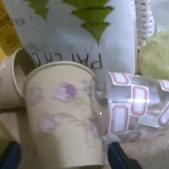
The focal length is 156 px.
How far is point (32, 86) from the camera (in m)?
0.132
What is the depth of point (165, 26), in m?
0.134
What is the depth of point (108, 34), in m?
0.121
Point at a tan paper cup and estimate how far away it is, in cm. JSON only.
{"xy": [64, 116], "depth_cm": 10.9}
